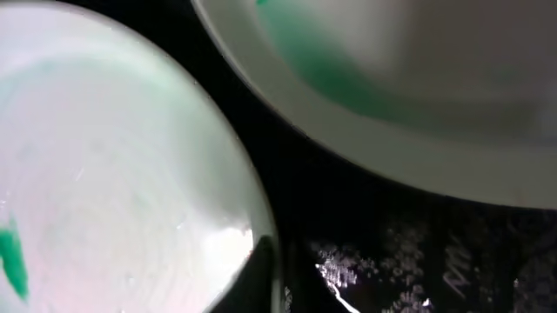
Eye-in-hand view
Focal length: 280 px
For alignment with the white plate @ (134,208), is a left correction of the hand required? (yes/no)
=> yes
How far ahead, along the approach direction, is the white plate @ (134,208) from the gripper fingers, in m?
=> 0.026
